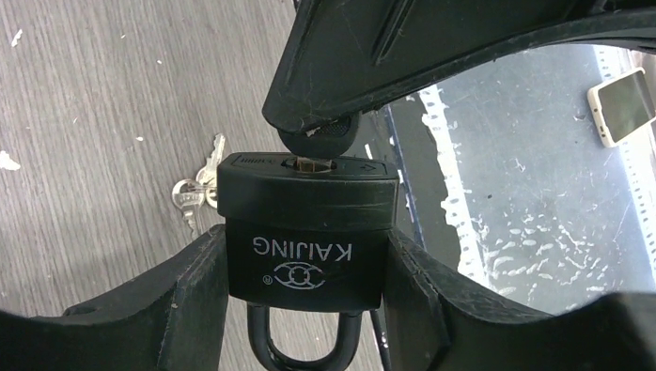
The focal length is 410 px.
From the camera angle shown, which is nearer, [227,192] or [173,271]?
[173,271]

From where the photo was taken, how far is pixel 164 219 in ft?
0.753

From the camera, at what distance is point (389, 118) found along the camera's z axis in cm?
33.6

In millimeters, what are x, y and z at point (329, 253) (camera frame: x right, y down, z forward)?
(0, 21, 125)

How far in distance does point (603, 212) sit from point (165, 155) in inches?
20.31

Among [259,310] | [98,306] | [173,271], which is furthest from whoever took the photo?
[259,310]

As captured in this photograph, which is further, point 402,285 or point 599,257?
point 599,257

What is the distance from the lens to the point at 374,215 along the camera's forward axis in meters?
0.122

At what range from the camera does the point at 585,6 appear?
90 mm

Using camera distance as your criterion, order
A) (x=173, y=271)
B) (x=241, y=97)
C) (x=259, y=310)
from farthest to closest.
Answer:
(x=241, y=97) > (x=259, y=310) > (x=173, y=271)

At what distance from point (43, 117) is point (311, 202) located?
6.71 inches

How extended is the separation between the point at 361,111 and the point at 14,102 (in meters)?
0.188

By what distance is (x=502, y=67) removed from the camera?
433 mm

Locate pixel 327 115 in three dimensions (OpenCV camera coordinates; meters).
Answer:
(0.000, -0.020, 0.115)

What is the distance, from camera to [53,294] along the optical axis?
0.195 m

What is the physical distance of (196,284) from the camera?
3.84 inches

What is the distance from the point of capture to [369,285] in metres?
0.131

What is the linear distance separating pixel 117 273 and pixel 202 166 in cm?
7.7

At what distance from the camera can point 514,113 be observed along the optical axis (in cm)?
43.3

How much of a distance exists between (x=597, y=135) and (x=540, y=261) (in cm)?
21.9

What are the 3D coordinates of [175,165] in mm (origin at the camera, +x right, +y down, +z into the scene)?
(-91, -12, 237)

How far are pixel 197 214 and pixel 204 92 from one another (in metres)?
0.077
